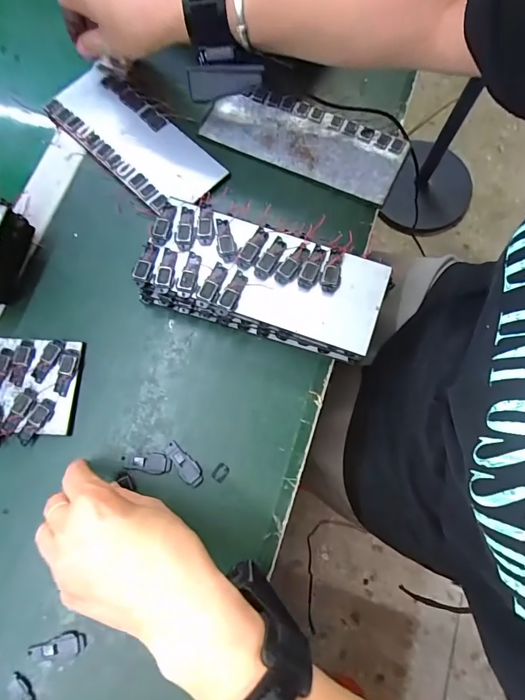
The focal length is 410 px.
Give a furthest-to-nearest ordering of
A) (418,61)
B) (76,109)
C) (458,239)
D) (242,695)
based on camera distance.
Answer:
(458,239) → (76,109) → (418,61) → (242,695)

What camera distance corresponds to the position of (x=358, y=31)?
1.179 feet

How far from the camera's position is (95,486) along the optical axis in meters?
0.26

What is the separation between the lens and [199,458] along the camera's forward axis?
335 mm

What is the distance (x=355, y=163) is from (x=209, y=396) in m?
0.27

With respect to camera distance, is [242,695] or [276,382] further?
[276,382]

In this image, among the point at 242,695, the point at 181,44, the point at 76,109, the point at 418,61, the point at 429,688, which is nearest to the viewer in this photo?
the point at 242,695

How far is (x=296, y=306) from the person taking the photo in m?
0.33

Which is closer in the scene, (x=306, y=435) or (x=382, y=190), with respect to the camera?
(x=306, y=435)

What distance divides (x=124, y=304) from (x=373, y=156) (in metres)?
0.28

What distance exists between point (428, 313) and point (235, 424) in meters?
0.26

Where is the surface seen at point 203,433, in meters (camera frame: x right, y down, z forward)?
(-0.049, 0.070, 0.341)

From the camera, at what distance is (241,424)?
1.124 ft

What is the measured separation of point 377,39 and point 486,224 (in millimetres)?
1006

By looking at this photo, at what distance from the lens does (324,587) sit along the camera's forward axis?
0.94 metres

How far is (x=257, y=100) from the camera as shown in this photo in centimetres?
41.7

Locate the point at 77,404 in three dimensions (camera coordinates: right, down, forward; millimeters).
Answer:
(-159, 47, 349)

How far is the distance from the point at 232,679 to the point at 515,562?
0.526 ft

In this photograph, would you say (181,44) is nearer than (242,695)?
No

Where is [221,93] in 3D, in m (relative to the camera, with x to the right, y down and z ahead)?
(-0.039, -0.243, 0.384)

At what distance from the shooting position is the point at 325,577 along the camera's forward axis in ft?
3.11

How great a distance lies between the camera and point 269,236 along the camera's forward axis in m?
0.34

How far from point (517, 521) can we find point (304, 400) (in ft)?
0.58
